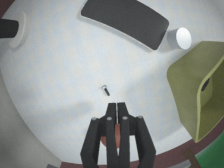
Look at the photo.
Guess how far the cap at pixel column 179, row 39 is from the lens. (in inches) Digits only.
4.2
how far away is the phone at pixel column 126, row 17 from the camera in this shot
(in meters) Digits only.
0.116
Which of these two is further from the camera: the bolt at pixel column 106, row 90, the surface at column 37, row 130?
surface at column 37, row 130
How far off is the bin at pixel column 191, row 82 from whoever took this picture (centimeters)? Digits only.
9.0
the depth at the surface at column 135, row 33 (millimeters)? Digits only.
126
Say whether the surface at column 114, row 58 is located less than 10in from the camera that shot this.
Yes.
